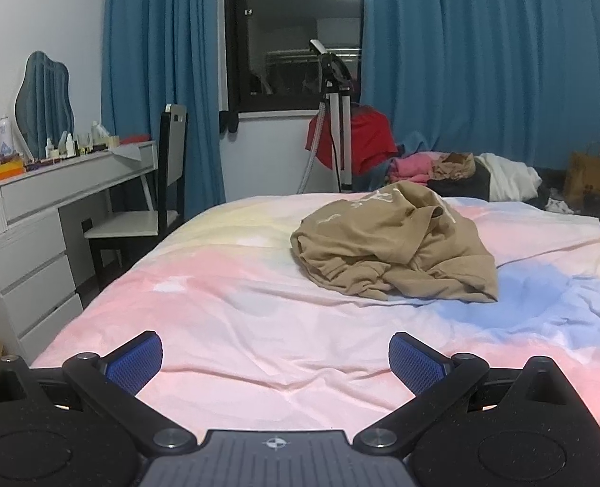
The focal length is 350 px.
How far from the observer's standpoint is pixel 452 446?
55 mm

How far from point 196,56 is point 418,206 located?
5.129 feet

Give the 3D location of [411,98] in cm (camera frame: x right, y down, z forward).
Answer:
(56.0, -71.4, 157.5)

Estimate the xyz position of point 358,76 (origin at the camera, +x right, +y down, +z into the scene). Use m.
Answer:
(0.310, -0.847, 1.640)

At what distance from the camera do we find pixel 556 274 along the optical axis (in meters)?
0.474

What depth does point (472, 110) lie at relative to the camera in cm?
157.9

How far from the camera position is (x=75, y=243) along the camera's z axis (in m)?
1.555

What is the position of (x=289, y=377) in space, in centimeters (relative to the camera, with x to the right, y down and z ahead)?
(-0.8, 11.9, 30.0)

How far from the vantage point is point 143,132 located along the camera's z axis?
5.717 feet

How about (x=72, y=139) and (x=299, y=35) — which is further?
(x=299, y=35)

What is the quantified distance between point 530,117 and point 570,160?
317 mm

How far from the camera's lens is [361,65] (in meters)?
1.548

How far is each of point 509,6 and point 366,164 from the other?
1.260 m

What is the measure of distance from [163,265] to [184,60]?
1.509 m

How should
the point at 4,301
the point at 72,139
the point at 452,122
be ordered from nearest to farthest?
the point at 4,301
the point at 72,139
the point at 452,122

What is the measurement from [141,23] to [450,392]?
2.120 metres

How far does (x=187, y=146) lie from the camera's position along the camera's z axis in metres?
1.736

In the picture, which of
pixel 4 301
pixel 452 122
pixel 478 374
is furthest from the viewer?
pixel 452 122

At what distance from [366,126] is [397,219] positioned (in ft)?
3.288

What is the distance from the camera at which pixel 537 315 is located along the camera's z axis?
383mm

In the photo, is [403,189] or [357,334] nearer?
[357,334]

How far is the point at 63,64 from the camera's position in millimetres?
1254

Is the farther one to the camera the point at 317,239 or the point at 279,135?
the point at 279,135
